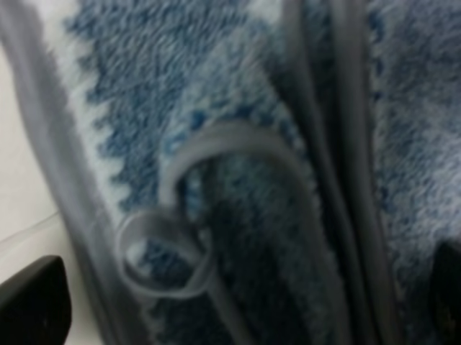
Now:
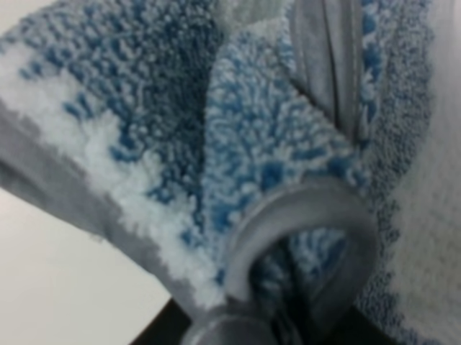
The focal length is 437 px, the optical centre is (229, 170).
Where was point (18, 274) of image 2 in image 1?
out of view
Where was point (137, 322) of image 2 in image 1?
out of view
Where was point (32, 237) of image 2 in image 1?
out of view
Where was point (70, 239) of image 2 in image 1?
out of view
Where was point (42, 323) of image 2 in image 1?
out of view
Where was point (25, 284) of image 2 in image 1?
out of view
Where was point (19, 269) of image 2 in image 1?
out of view
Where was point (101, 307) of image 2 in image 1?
out of view
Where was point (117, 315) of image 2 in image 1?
out of view
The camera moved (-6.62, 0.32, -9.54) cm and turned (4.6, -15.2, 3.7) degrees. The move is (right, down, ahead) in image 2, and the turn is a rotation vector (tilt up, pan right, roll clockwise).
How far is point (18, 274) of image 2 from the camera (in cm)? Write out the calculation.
Same point in image 1: out of view, so can't triangulate
Depth by eye ≈ 22.8 cm
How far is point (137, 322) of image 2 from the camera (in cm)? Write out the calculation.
Same point in image 1: out of view, so can't triangulate
Depth by eye ≈ 23.2 cm
